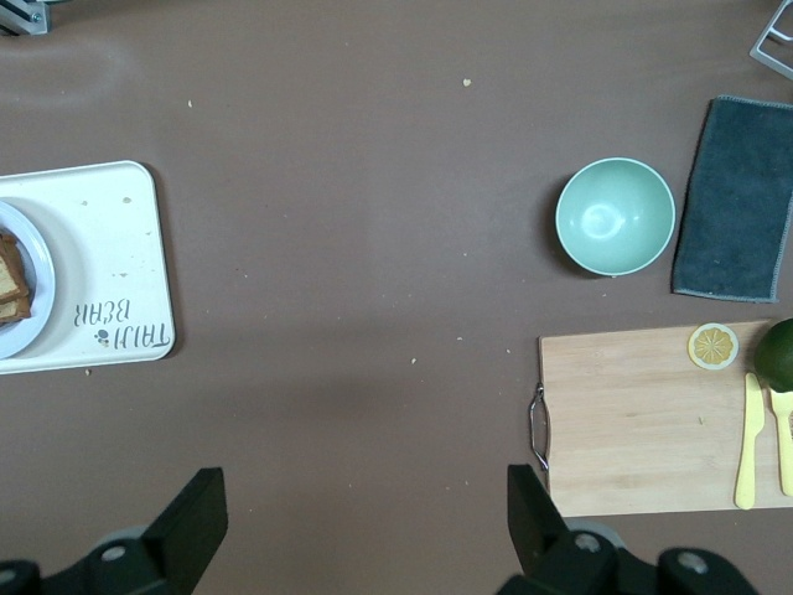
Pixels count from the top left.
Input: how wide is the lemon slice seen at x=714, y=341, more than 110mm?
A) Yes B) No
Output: B) No
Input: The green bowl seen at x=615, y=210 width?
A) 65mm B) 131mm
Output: B) 131mm
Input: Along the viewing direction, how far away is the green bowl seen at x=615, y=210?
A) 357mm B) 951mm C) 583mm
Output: C) 583mm
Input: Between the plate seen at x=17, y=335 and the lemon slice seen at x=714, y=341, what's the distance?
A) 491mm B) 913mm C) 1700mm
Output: B) 913mm
